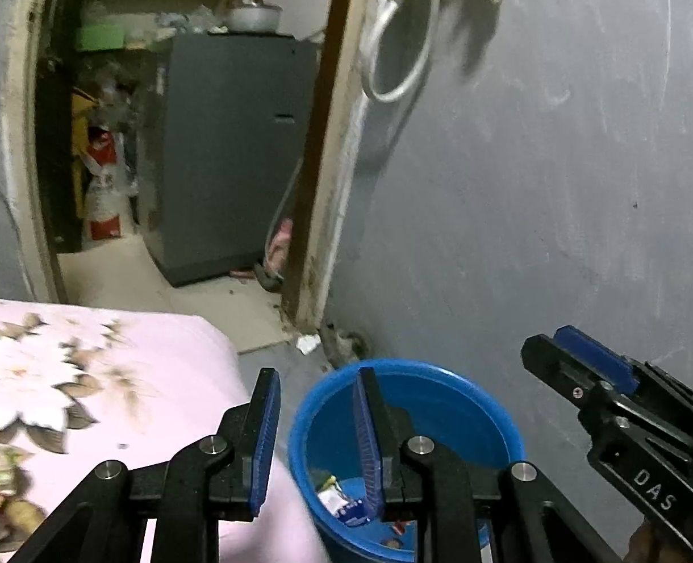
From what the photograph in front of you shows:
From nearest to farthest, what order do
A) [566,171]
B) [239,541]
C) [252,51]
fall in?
[239,541] < [566,171] < [252,51]

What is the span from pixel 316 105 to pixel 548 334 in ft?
2.464

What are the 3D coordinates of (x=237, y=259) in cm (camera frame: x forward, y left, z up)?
(122.9, 39.5, 8.2)

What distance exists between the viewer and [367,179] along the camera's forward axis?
0.875 meters

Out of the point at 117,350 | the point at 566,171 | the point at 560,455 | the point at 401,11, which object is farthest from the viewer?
the point at 401,11

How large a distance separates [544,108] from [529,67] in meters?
0.088

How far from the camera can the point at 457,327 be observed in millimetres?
769

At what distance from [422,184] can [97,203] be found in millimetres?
1308

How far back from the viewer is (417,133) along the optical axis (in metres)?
0.761

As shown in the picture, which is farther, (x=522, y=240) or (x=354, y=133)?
(x=354, y=133)

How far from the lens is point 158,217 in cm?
102.3

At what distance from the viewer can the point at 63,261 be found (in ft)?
3.577

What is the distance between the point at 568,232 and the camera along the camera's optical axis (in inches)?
20.91

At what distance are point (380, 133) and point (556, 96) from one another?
45.0cm

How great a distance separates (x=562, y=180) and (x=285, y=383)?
80.4cm

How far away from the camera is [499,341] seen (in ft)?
2.247

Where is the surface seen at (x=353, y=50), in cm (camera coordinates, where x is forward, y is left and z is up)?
(67.4, -2.9, 52.8)

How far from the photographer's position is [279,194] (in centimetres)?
118.8

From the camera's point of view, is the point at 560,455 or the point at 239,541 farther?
the point at 560,455

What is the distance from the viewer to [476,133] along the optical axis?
63.9cm

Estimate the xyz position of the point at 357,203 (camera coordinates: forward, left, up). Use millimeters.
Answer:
(902, -31, 204)

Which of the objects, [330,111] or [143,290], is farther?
[143,290]

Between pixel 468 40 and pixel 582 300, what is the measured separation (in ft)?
1.862
